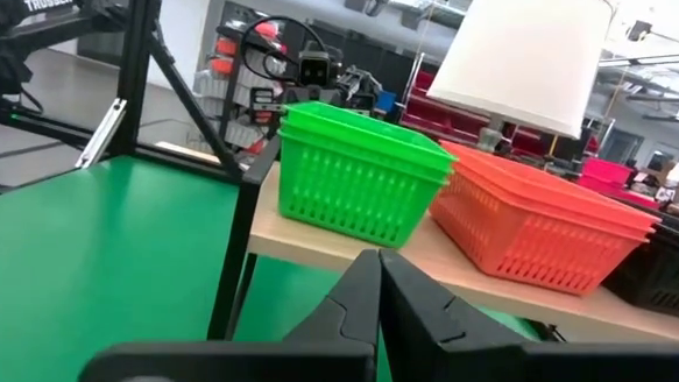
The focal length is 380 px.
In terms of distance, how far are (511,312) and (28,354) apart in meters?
0.333

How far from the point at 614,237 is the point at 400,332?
0.235m

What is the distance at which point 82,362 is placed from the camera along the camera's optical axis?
10.53 inches

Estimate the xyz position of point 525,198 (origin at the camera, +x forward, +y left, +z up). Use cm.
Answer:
(22.9, -11.3, -0.5)

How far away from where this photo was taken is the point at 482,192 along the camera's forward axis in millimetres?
267

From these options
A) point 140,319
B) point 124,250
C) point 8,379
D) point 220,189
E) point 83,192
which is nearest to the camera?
point 8,379

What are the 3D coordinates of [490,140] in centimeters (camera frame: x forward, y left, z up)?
(63.4, -25.4, 8.5)

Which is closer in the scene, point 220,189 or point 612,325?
point 612,325

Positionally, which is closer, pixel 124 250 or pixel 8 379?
pixel 8 379

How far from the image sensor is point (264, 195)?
0.283m

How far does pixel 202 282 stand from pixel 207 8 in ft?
11.624

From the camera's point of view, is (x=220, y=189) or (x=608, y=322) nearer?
(x=608, y=322)

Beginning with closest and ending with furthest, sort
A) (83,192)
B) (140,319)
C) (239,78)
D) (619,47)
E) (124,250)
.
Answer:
(140,319)
(124,250)
(83,192)
(239,78)
(619,47)

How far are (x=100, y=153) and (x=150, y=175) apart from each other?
0.288ft

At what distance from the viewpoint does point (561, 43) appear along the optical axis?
539 millimetres

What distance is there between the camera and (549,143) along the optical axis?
3.009 metres

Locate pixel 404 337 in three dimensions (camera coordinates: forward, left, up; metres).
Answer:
(0.076, -0.013, -0.030)

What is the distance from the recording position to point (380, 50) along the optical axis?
12.472ft

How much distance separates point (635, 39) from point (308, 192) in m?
5.051

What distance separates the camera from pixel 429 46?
3.801 m

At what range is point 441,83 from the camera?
598 mm

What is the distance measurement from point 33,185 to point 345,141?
496 mm

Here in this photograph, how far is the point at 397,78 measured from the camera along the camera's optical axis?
3823 mm
